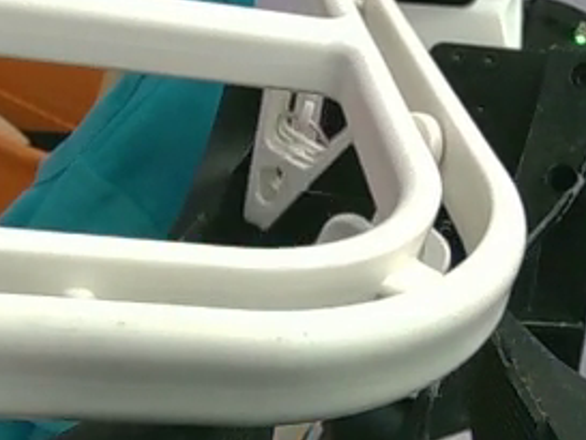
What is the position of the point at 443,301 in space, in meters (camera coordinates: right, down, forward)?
(0.018, 0.010, 0.097)

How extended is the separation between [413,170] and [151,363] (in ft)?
0.168

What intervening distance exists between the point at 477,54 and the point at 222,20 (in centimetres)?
12.0

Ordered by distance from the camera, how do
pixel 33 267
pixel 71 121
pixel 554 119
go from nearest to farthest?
pixel 33 267, pixel 554 119, pixel 71 121

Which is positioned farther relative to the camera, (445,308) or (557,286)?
(557,286)

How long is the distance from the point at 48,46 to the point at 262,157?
10.4 centimetres

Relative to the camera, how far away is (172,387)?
0.287ft

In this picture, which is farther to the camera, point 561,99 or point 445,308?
point 561,99

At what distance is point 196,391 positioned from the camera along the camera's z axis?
88 mm

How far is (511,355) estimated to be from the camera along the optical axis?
0.366 feet

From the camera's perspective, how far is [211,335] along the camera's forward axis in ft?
0.287

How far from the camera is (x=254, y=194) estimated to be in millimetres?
246

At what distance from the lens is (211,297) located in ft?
0.315

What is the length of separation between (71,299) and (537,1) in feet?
0.854

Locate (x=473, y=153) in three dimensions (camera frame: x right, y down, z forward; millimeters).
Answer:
(28, -10, 128)

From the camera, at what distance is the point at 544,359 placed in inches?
4.30

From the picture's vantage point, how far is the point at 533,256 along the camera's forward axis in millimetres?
219

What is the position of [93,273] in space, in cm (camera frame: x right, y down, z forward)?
(-2.1, 0.6, 9.3)

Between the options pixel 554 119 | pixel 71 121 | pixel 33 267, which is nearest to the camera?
pixel 33 267

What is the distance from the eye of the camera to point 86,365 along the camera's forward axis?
3.36 inches

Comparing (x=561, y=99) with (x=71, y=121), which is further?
(x=71, y=121)

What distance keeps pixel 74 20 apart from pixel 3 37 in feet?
0.040

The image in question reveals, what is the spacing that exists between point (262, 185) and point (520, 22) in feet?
0.380
